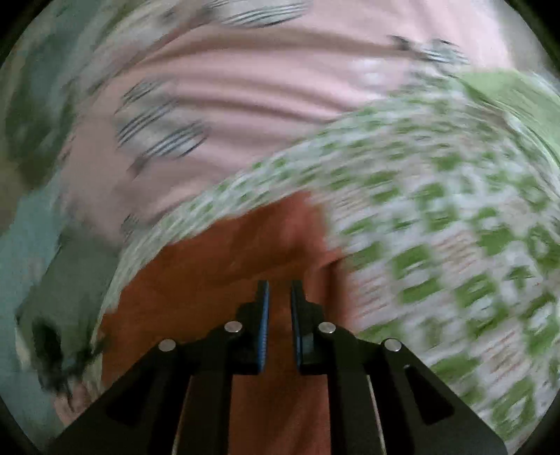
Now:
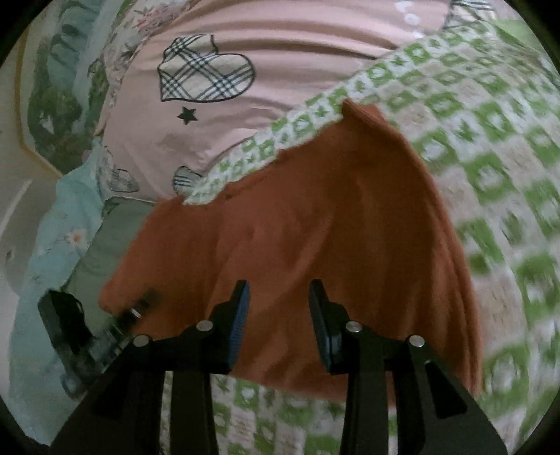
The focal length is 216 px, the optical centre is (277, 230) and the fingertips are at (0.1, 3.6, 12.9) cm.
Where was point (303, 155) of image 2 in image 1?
[239, 225]
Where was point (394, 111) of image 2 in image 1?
[327, 193]
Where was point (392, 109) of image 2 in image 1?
[325, 189]
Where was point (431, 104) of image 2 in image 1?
[368, 185]
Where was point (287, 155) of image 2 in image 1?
[224, 223]
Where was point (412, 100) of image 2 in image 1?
[349, 180]
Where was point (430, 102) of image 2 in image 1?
[368, 183]
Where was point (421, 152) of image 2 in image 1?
[344, 244]
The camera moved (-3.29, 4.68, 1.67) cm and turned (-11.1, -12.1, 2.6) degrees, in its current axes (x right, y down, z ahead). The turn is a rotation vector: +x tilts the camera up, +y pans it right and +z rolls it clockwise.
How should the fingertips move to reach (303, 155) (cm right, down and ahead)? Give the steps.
In image 1: (239, 225)
Lens distortion: too large to triangulate
Estimated depth ~ 27.3 cm
Right of the camera ~ 3.4 cm
Down from the camera ~ -10.0 cm
Offset = (right, down, depth) - fingertips = (3.4, -10.0, 27.3) - (0.1, 3.6, 12.9) = (3.3, -13.6, 14.4) cm
Between the fingers? no
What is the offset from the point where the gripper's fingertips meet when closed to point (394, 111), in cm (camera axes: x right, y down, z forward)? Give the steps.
In image 1: (327, 193)
Lens distortion: too large to triangulate
Estimated depth ~ 20.0 cm
Right of the camera ~ 13.9 cm
Down from the camera ~ -14.2 cm
Offset = (right, down, depth) - fingertips = (13.9, -14.2, 20.0) - (0.1, 3.6, 12.9) = (13.8, -17.8, 7.1) cm
Between the fingers? no
